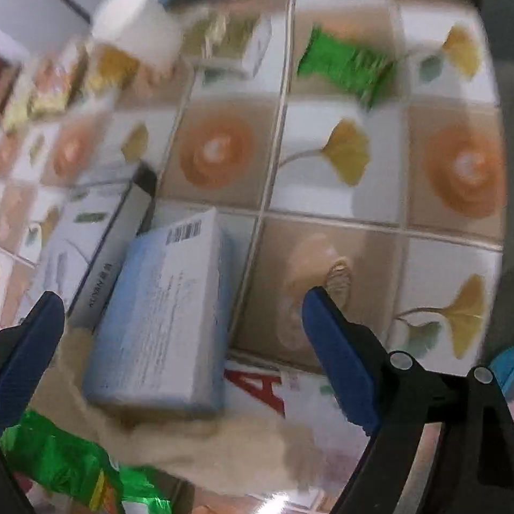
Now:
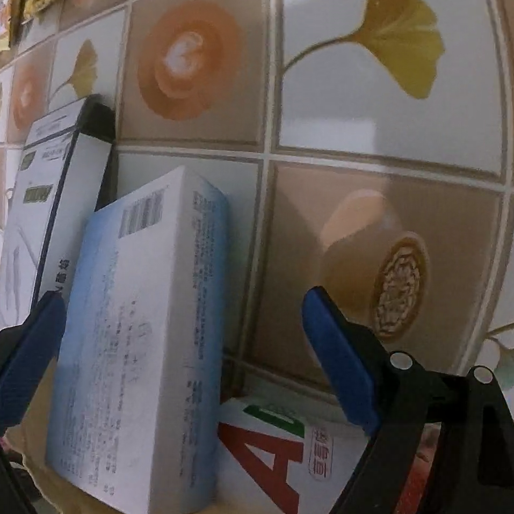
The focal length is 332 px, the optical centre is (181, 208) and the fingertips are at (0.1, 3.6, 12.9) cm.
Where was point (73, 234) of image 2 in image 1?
[117, 248]
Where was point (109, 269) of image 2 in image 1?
[157, 265]
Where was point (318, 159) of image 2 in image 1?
[291, 217]
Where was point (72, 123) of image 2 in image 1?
[129, 176]
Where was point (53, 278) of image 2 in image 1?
[98, 274]
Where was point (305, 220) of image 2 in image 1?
[280, 250]
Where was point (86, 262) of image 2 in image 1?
[134, 262]
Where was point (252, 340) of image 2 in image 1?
[242, 319]
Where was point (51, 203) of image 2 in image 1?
[106, 224]
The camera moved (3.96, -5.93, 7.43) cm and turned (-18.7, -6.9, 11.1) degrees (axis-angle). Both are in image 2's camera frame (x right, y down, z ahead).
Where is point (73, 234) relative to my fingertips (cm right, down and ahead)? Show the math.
Same point in image 1: (117, 248)
Lens distortion: small
Without the rotation = (117, 248) rotated by (18.7, 6.9, -11.1) degrees = (156, 147)
Parallax in y = 147 - 234 = -87 px
Pixels from centre = 147 - 208 = -61 px
Depth = (focal length · move down - pixels from centre · move ahead) / parallax = (332 · (-5.93) - (-61) · 7.43) / (-87) = (-1968.76 - (-453.23)) / (-87) = -1515.53 / (-87) = 17.4 cm
Right of the camera ≈ -5.9 cm
Down from the camera ≈ 1.4 cm
Offset = (right, down, depth) - fingertips = (-5.9, 1.4, 17.4) - (0.1, 3.6, 12.9) = (-6.0, -2.2, 4.5) cm
Between the fingers? no
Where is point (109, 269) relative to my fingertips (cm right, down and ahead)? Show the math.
Same point in image 1: (157, 265)
Lens distortion: small
Without the rotation = (157, 265) rotated by (18.7, 6.9, -11.1) degrees = (198, 156)
Parallax in y = 156 - 269 = -113 px
Pixels from centre = 156 - 208 = -52 px
Depth = (focal length · move down - pixels from centre · move ahead) / parallax = (332 · (-5.93) - (-52) · 7.43) / (-113) = (-1968.76 - (-386.36)) / (-113) = -1582.4 / (-113) = 14.0 cm
Right of the camera = (x - centre x) · depth / focal length = (109 - 181) · 14.0 / 332 = -3.0 cm
Down from the camera = (y - centre y) · depth / focal length = (269 - 208) · 14.0 / 332 = 2.6 cm
Offset = (right, down, depth) - fingertips = (-3.0, 2.6, 14.0) - (0.1, 3.6, 12.9) = (-3.1, -1.0, 1.1) cm
Between the fingers? maybe
